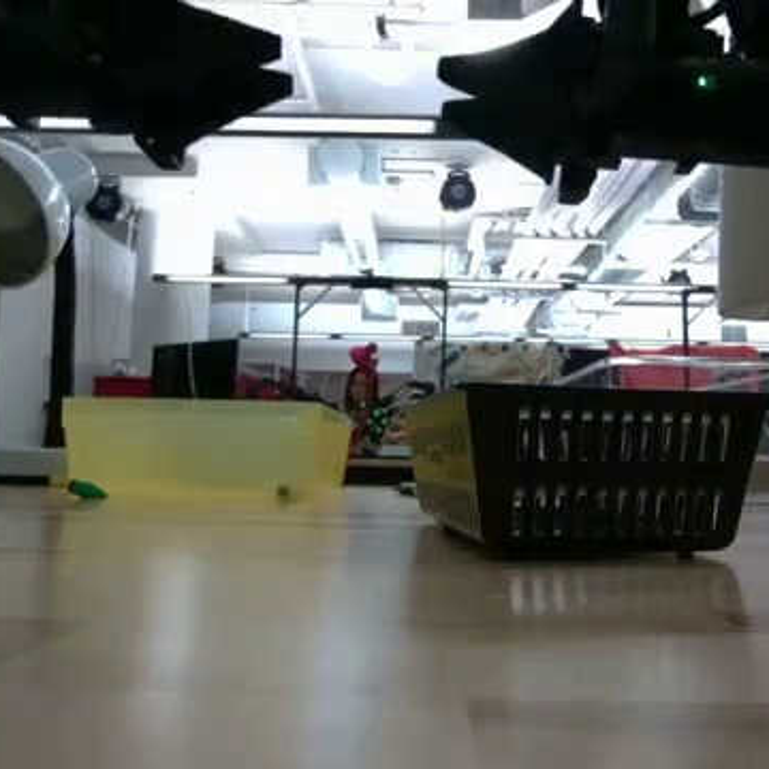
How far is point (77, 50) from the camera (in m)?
0.285
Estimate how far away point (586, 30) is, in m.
0.336
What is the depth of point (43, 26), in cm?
26.9
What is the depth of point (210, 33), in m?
0.329
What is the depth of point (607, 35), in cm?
29.5
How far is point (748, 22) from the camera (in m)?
0.378
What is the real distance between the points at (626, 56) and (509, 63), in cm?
8.2
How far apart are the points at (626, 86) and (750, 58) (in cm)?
9.9
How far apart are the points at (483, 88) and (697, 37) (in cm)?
11.4
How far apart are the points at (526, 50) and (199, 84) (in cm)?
17.7
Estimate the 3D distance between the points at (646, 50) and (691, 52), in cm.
9.0
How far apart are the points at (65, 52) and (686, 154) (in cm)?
30.5
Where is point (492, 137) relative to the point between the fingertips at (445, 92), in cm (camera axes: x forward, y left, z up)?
1.8, -2.9, -1.9
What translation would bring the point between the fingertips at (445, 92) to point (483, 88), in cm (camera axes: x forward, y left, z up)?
-3.4, -1.9, -1.2
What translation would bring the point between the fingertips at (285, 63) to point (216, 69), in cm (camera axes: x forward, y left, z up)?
-2.7, 2.8, -1.5
